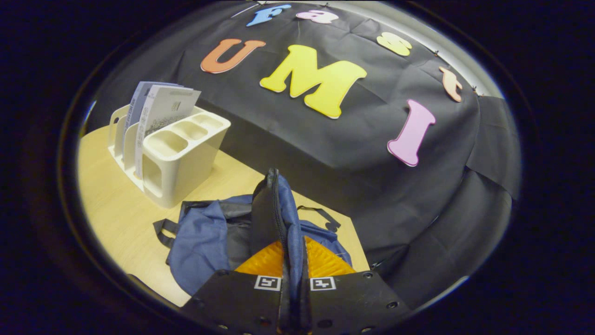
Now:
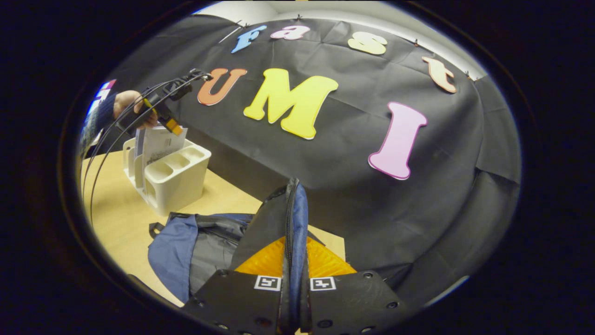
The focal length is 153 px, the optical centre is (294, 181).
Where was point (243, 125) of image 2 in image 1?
[259, 96]
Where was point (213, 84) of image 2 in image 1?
[222, 53]
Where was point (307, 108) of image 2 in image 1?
[334, 89]
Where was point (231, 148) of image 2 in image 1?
[243, 119]
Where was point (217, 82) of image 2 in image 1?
[228, 51]
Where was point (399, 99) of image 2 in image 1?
[416, 97]
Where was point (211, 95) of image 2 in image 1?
[218, 63]
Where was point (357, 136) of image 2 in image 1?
[378, 123]
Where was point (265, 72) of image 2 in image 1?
[289, 47]
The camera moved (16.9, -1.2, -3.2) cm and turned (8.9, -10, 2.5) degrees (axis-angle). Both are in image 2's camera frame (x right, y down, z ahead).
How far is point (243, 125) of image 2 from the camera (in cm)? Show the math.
Same point in image 1: (259, 96)
Lens distortion: too large to triangulate
Estimated depth ≈ 61.3 cm
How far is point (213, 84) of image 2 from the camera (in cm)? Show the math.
Same point in image 1: (222, 53)
Lens distortion: too large to triangulate
Estimated depth ≈ 61.6 cm
